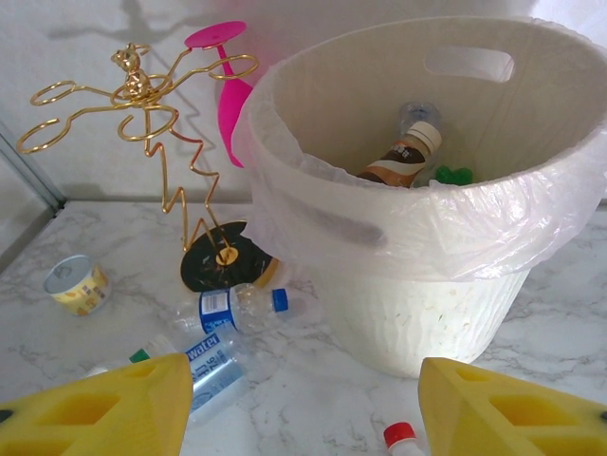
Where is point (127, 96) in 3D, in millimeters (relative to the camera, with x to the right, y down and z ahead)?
(-185, -141, 390)

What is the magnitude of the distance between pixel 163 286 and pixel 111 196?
0.330 meters

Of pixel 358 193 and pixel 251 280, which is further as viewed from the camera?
pixel 251 280

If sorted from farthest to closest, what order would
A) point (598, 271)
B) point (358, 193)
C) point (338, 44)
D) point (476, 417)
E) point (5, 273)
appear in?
1. point (5, 273)
2. point (598, 271)
3. point (338, 44)
4. point (358, 193)
5. point (476, 417)

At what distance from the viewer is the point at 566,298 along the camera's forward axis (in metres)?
0.452

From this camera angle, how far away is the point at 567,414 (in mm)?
64

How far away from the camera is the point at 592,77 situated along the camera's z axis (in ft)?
0.860

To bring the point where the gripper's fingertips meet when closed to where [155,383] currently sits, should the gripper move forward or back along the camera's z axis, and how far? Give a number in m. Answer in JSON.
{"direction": "back", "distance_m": 0.018}

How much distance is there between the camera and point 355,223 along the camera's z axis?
0.761 feet

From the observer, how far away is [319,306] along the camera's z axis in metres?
0.512

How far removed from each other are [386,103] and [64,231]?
67.4 cm

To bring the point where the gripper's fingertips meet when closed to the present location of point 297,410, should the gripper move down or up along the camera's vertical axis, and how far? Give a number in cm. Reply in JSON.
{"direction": "down", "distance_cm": 16.8}

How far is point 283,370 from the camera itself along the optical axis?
458mm

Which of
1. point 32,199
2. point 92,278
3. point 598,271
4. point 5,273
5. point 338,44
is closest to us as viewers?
point 338,44

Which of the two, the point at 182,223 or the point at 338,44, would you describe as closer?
the point at 338,44

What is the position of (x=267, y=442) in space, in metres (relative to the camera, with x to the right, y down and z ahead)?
(-0.039, 0.230, 0.404)

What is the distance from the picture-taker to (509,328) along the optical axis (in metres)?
0.440

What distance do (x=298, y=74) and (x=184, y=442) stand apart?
41.5cm

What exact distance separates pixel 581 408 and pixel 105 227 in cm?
79.1

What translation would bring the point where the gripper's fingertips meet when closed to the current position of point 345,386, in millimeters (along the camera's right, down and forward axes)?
(48, 143, 337)

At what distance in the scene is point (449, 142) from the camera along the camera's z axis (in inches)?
17.10

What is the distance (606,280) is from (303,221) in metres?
0.428

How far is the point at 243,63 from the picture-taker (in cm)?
49.3

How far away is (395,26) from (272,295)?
345 mm

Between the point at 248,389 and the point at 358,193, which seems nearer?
the point at 358,193

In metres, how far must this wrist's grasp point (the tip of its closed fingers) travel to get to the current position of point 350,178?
0.138

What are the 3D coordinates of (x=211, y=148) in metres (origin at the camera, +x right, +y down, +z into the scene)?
(-0.157, -0.142, 0.643)
